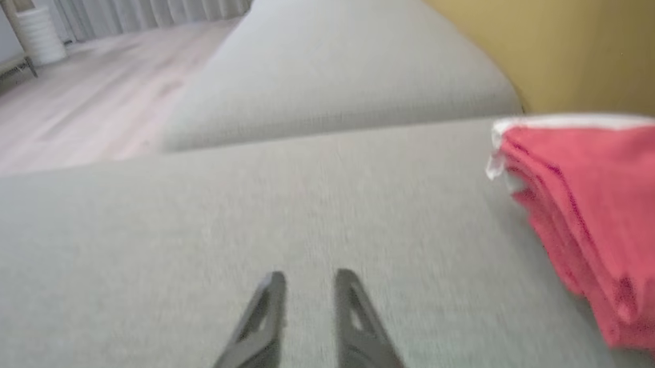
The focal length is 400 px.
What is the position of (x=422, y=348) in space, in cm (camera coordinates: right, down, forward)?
(4.8, 8.2, 18.9)

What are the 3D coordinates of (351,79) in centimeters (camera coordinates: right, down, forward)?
(3.5, -15.2, 62.4)

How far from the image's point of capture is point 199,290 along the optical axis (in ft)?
0.765

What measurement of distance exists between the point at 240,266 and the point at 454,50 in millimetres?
577

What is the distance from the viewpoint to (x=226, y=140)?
23.34 inches

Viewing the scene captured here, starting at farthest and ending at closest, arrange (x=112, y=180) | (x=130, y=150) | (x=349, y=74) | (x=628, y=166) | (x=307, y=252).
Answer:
1. (x=130, y=150)
2. (x=349, y=74)
3. (x=112, y=180)
4. (x=307, y=252)
5. (x=628, y=166)

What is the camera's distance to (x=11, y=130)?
1.809 metres

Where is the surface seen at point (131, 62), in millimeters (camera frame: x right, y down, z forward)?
(-1252, -775, 2601)

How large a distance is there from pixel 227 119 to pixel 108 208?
0.974 feet

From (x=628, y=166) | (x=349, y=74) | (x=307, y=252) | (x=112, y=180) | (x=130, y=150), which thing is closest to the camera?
(x=628, y=166)

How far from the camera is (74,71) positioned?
263.7 centimetres

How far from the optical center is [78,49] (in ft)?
10.701

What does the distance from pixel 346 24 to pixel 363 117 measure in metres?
0.382

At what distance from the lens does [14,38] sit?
251.0cm

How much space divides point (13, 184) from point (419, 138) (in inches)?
17.42

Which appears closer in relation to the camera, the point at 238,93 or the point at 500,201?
the point at 500,201

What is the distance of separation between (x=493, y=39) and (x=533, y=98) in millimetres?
197

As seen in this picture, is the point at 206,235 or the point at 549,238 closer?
the point at 549,238

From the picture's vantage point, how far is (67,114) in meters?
1.882

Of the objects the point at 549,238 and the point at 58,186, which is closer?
the point at 549,238

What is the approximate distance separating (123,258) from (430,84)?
0.480 metres

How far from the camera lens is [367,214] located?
0.284 meters

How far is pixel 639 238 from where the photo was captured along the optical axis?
17.7 cm
